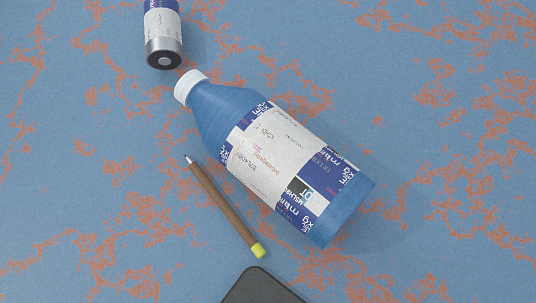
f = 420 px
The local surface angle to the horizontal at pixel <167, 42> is 23 degrees.
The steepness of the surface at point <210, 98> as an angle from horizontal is 30 degrees.
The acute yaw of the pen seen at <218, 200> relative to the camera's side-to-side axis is 52 degrees.
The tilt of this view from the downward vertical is 21 degrees.
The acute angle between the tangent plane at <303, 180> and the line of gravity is 75 degrees.
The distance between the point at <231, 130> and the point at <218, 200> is 66mm.
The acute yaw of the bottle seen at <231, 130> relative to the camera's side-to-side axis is 42 degrees.
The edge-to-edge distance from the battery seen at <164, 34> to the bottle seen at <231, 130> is 33mm.
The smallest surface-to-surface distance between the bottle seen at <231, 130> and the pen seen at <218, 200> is 17mm.
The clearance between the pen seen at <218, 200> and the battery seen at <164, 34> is 87mm.
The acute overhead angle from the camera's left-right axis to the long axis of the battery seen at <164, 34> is 82 degrees.
